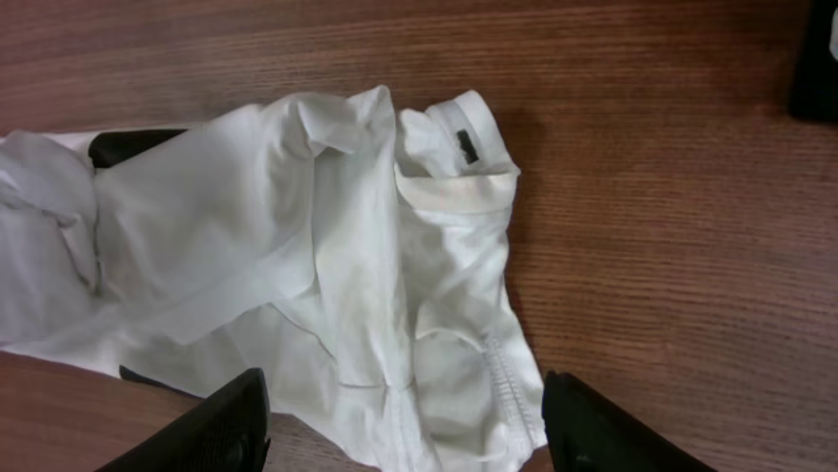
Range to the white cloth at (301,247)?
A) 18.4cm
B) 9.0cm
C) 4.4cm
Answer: A)
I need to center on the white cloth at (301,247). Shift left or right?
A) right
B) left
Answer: B)
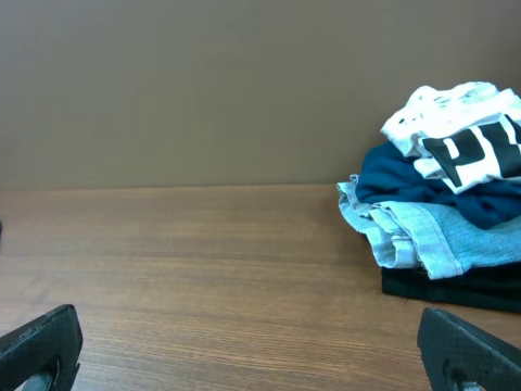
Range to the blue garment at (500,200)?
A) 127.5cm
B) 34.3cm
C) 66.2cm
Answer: B)
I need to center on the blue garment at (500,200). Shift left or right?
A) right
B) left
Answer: A)
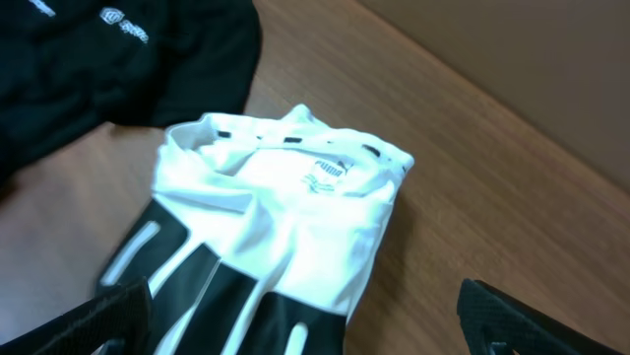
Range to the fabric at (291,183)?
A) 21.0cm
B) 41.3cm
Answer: A)
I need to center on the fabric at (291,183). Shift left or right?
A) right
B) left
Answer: B)
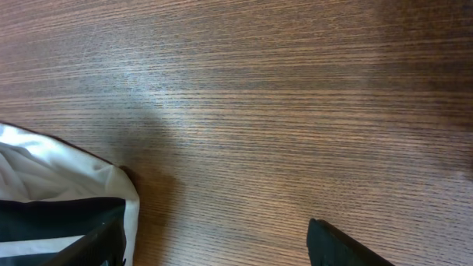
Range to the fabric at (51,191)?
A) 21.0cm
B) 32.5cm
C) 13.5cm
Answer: A)
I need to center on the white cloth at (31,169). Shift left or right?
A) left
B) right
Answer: A)
